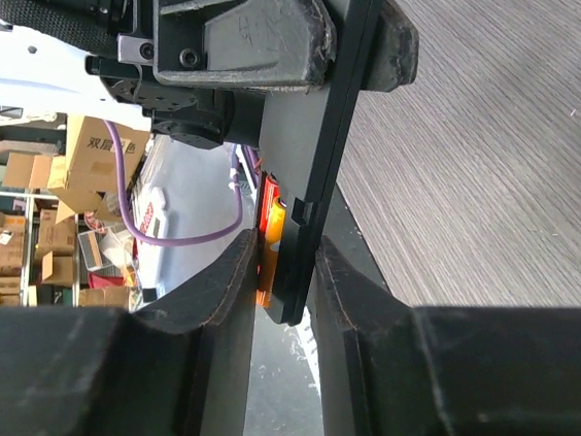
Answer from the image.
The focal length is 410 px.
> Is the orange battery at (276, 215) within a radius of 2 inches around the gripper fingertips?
Yes.
